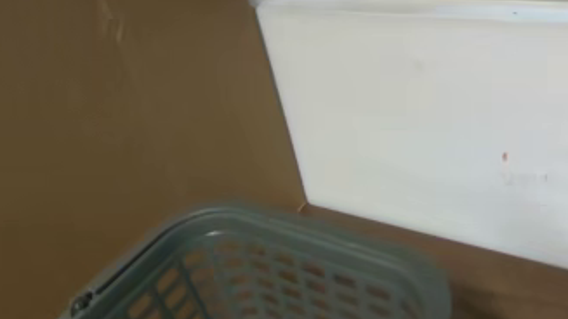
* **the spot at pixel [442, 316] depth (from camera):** 392 mm.
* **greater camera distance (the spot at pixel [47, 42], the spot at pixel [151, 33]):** The spot at pixel [151, 33].
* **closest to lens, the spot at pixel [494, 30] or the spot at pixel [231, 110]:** The spot at pixel [494, 30].
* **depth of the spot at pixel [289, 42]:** 811 mm.
